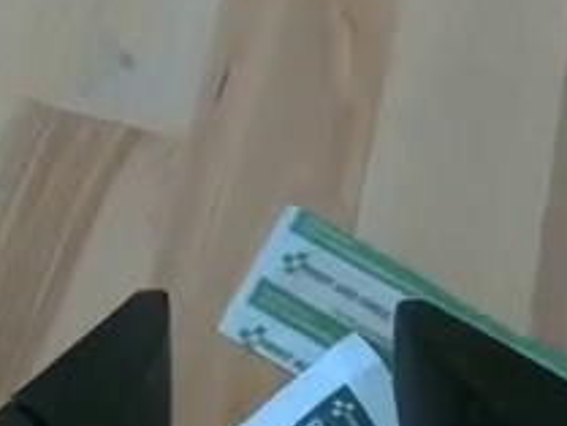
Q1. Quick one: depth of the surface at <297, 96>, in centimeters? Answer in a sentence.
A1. The distance between the lens and the surface at <297, 96> is 21.3 centimeters.

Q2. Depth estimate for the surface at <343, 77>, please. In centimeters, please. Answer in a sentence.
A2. The distance from the camera to the surface at <343, 77> is 21.5 centimeters.

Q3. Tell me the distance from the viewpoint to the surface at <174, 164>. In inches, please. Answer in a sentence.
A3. The estimated depth of the surface at <174, 164> from the camera is 8.1 inches.

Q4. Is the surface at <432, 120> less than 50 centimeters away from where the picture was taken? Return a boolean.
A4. True

